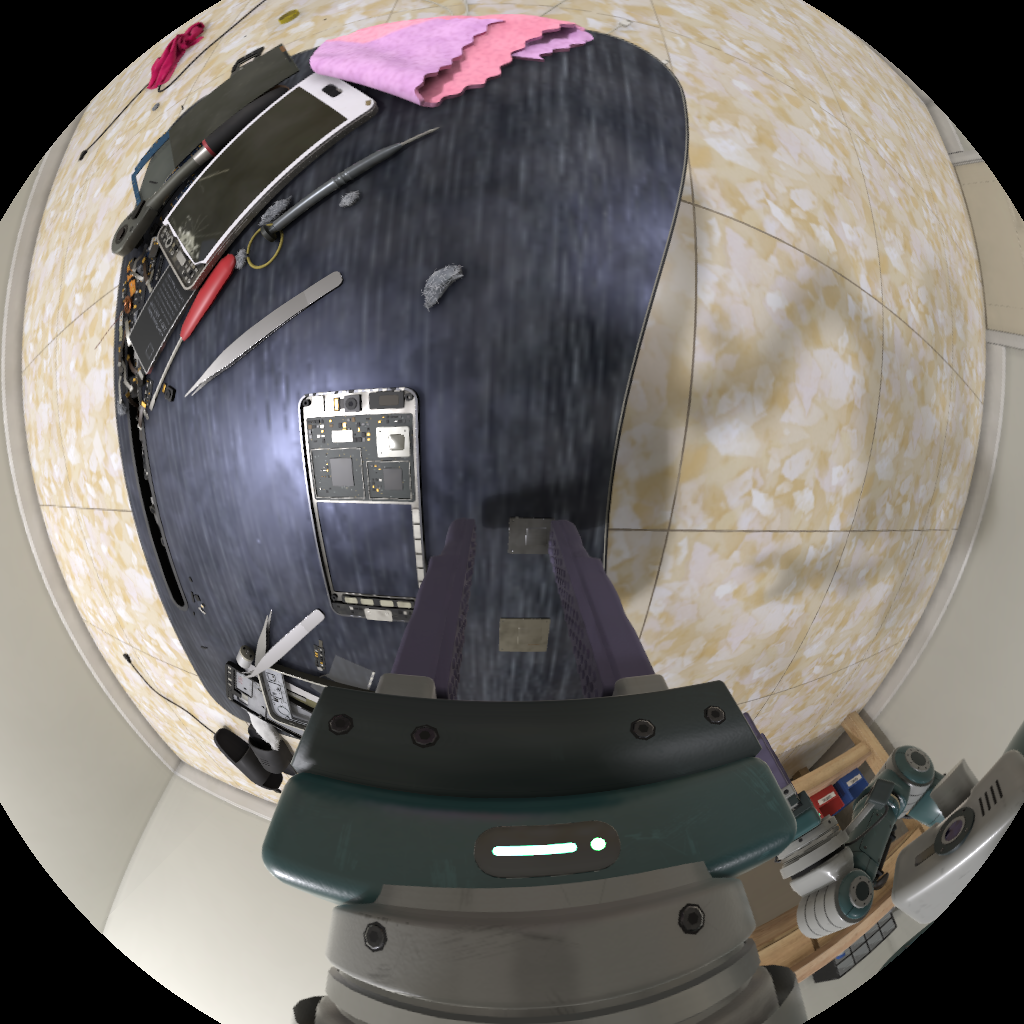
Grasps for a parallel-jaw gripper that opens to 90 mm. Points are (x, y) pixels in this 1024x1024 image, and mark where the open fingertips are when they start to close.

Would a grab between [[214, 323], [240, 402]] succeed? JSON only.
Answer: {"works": true}

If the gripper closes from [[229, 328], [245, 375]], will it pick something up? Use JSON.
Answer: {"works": true}

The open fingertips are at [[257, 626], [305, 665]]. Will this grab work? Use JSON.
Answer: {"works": true}

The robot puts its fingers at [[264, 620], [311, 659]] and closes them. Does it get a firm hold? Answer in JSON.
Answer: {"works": true}

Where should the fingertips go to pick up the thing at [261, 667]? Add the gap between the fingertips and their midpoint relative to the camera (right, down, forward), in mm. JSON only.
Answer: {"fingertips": [[270, 627], [301, 656]], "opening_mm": 32, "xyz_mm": [-168, 96, 214]}

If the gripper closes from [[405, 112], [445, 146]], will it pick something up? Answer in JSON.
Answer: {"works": false, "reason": "slips"}

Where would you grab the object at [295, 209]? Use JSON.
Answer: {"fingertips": [[337, 166], [357, 195]]}

